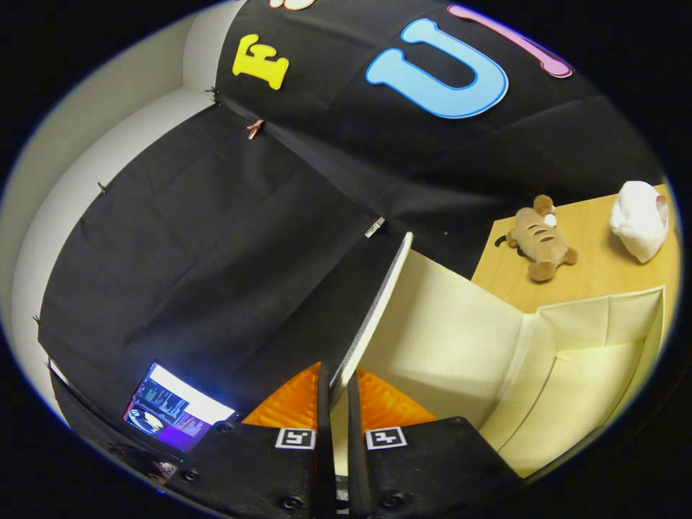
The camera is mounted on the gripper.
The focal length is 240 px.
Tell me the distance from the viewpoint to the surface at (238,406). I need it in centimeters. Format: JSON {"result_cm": 64.0}
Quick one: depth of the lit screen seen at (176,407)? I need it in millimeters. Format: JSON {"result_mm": 442}
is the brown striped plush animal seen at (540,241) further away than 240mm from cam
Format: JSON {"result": true}
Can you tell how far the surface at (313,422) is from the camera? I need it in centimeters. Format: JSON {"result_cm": 7.5}
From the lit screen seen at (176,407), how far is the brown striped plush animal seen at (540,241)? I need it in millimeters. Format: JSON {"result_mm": 1125}
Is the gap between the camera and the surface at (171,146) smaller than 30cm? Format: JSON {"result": false}
